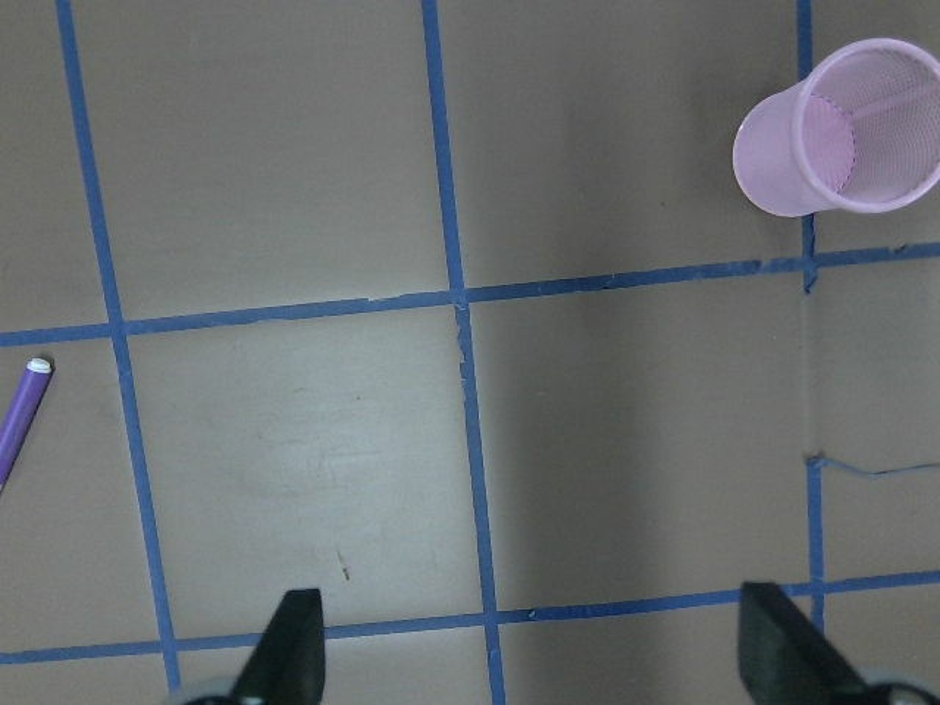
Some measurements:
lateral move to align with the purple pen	left by 31.9 cm
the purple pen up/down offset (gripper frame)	up by 0.9 cm
